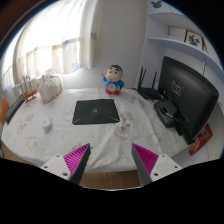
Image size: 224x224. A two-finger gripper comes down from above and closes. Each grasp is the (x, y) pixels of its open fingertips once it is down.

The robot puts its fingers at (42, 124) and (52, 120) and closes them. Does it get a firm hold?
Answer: Yes

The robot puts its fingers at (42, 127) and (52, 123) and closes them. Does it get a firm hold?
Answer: Yes

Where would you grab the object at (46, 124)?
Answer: [[42, 126], [52, 120]]

